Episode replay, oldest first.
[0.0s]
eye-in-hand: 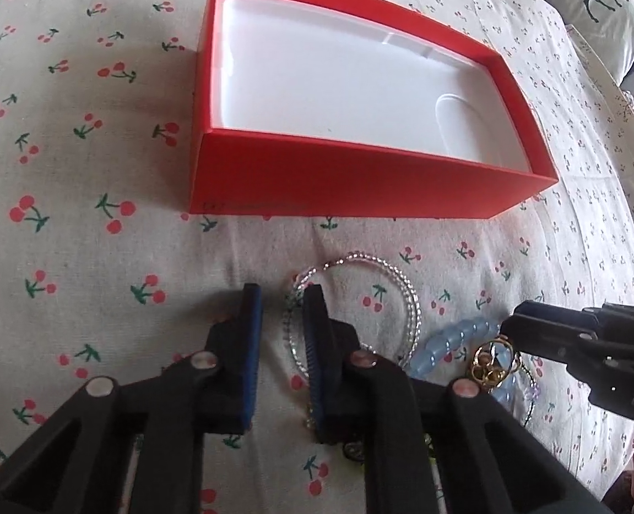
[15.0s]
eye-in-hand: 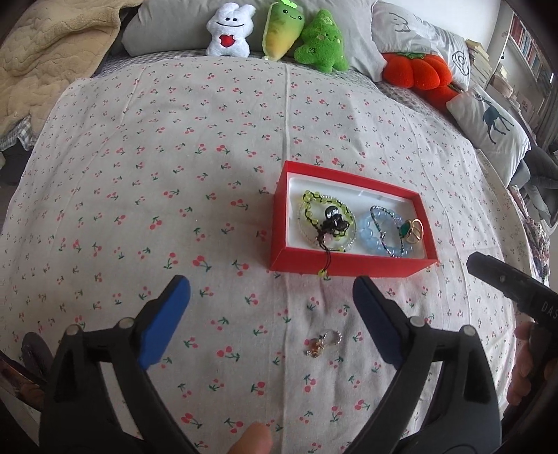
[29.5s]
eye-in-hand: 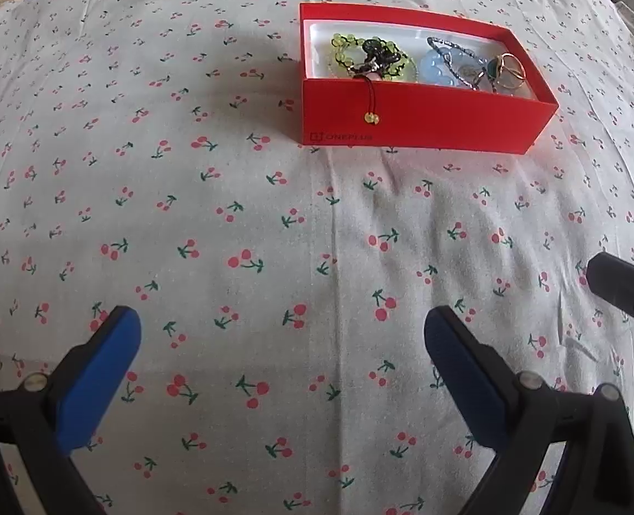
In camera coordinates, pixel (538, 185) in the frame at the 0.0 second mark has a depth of 15 cm.
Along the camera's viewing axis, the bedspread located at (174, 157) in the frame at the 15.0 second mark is 25 cm out.
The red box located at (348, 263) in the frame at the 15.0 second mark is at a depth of 18 cm.
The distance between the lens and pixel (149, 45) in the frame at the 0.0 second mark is 13 cm.
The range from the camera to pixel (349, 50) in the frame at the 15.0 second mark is 49 cm.
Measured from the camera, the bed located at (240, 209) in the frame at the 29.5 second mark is 19 cm away.
